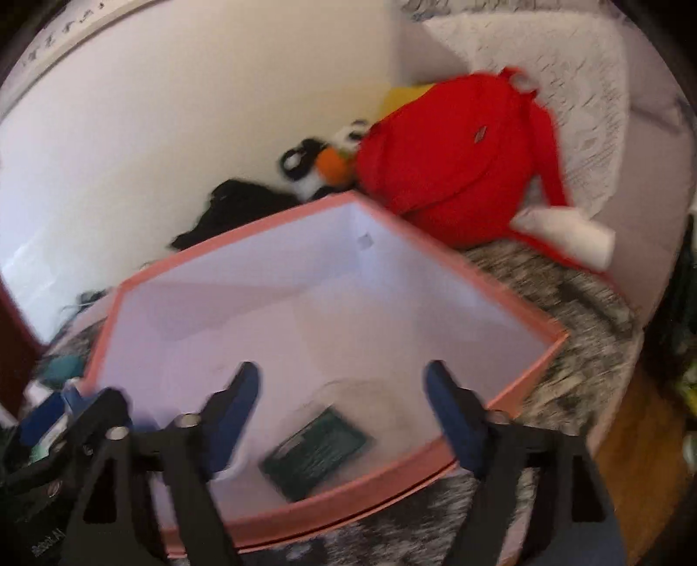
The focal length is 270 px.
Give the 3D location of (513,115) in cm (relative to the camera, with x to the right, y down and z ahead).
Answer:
(33.4, -35.0, 35.5)

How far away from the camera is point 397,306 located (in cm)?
34.6

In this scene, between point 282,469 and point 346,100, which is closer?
point 282,469

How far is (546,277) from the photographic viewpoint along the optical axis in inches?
13.78

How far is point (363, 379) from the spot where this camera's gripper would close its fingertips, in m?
0.151

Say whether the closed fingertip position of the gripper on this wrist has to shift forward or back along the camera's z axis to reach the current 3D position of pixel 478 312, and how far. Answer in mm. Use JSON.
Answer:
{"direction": "forward", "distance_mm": 81}

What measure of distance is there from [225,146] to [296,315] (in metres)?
0.578

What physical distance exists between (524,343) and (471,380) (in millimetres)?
86

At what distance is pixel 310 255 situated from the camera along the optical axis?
1.269 feet

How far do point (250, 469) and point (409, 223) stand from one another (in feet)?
1.470

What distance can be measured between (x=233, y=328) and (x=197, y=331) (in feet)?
0.205

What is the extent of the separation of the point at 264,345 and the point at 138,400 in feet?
0.593

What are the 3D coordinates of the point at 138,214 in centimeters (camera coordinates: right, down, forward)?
(-59.7, -23.3, 58.9)

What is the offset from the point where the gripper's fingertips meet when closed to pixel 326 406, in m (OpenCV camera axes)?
(-0.017, 0.076, 0.122)

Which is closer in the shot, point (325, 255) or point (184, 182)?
point (325, 255)

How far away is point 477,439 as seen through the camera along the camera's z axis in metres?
0.064

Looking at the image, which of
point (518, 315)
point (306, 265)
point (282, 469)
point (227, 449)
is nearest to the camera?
point (227, 449)

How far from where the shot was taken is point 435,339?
28.4 cm

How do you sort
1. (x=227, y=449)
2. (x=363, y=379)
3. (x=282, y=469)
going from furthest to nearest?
(x=363, y=379), (x=282, y=469), (x=227, y=449)

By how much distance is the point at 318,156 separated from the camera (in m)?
0.585

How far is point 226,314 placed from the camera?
0.369m

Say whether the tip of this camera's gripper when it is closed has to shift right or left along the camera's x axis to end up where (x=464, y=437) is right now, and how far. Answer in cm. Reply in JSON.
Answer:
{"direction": "right", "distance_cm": 3.8}

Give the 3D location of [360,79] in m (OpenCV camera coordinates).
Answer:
(0.055, -0.686, 0.652)

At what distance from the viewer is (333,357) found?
0.299 m

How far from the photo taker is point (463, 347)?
0.796ft

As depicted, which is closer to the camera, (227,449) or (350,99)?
(227,449)

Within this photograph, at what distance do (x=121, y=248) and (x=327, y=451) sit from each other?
0.824m
